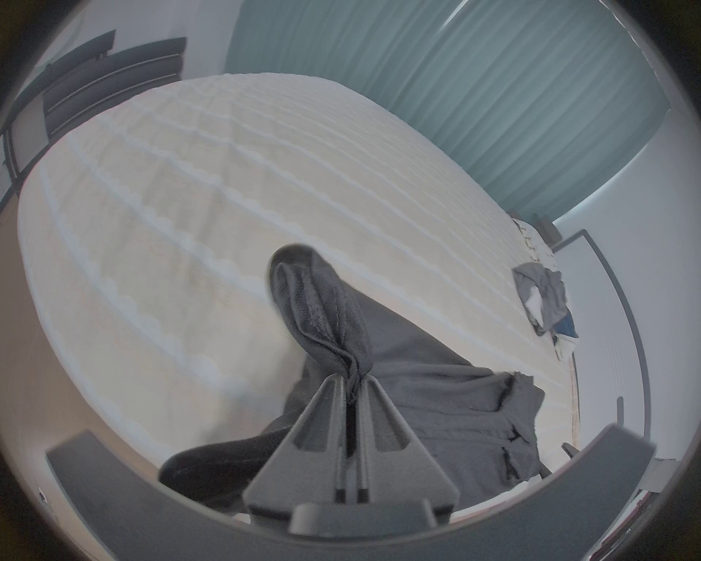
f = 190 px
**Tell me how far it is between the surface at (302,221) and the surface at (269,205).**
Roughly 41 millimeters

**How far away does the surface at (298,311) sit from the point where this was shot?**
Roughly 134 millimeters

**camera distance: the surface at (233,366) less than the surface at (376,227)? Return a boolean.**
True

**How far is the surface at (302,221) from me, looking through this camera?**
Roughly 208 millimeters

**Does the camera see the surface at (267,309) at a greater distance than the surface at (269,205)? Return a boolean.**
False

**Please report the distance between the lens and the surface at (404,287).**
Roughly 235 millimeters

